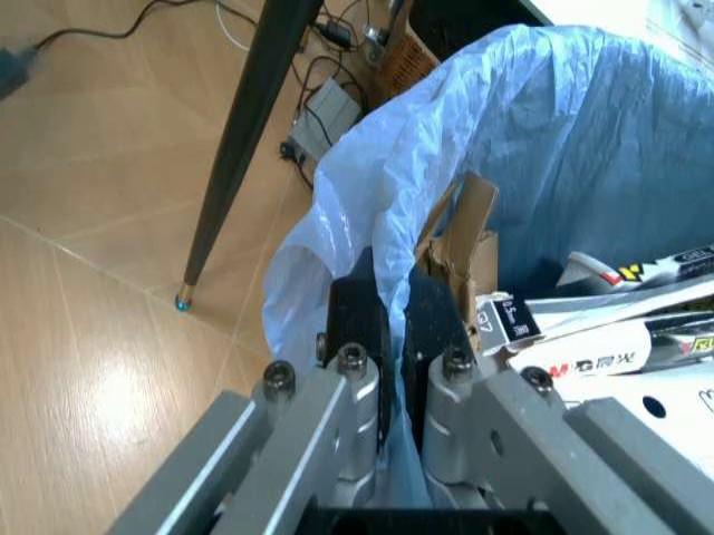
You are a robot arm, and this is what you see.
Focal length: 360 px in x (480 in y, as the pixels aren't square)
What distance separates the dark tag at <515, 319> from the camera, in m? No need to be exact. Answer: I'd say 0.19 metres.
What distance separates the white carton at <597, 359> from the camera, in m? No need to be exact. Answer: I'd say 0.18 metres.
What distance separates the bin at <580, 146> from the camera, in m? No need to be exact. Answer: I'd say 0.21 metres.
